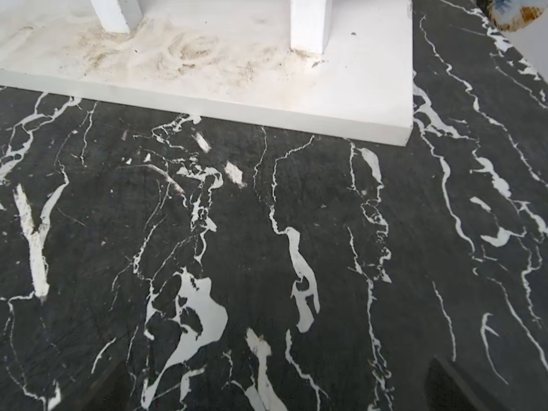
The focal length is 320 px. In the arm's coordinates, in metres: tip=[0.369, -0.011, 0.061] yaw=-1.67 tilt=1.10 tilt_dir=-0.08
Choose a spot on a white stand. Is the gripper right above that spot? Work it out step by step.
White stand: at (208, 60)
Where the gripper would land: (284, 398)
Error right in the image ≈ -0.057 m
Error up in the image ≈ 0.206 m
Image right, in the arm's axes = (cos(yaw), sin(yaw)) = (cos(-1.67), sin(-1.67)) = (-0.099, -0.995)
Image up, in the arm's axes = (-sin(yaw), cos(yaw)) = (0.995, -0.099)
Move = error right * image right + error up * image up = -0.057 * (-0.099, -0.995) + 0.206 * (0.995, -0.099) = (0.211, 0.036) m
Target = tip + move = (0.369, -0.011) + (0.211, 0.036) = (0.580, 0.025) m
Length of the move = sqrt(0.211^2 + 0.036^2) = 0.214 m
Lined up (within 0.02 m)? 0.214 >= 0.02, so no
